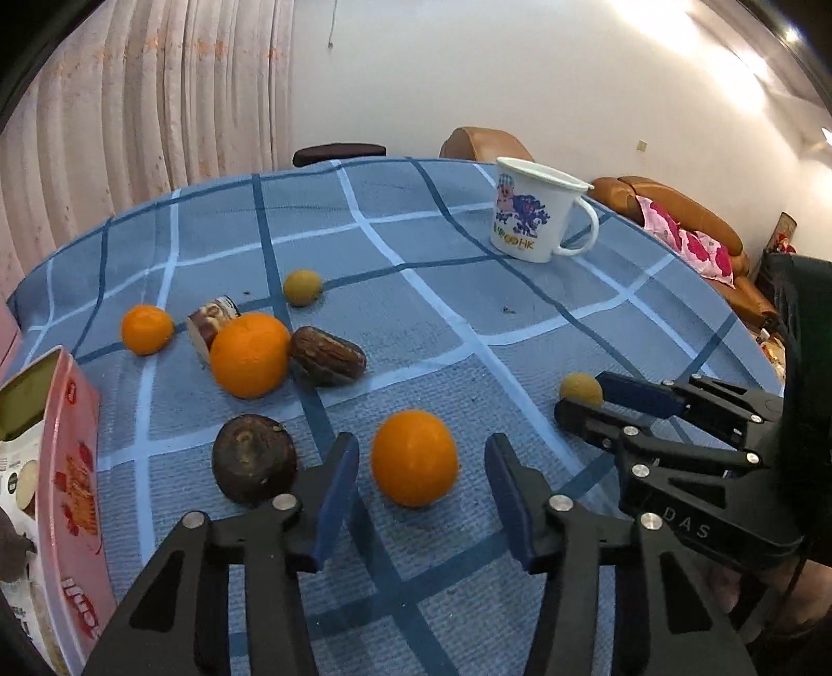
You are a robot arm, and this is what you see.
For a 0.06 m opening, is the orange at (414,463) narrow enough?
Yes.
